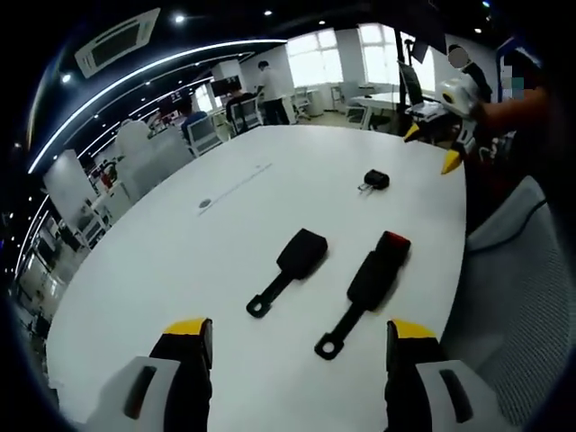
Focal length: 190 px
**Compare pixel (455, 235) with pixel (282, 100): which one is closer to the camera?
1: pixel (455, 235)
2: pixel (282, 100)**
1

**Which of pixel (420, 365) and pixel (221, 229) is at the front, depth-wise?
1: pixel (221, 229)
2: pixel (420, 365)**
2

**Could you estimate how far pixel (247, 363) is from the camera?
1: 0.412m
2: 0.285m
3: 0.197m
4: 0.136m**
3

**Tell me: pixel (335, 153) or pixel (365, 292), which is nearer the camera?
1: pixel (365, 292)
2: pixel (335, 153)**
1

**Let me check the distance from pixel (420, 365) to pixel (247, 363).
1: 0.032m
2: 0.061m
3: 0.115m
4: 0.220m**
4

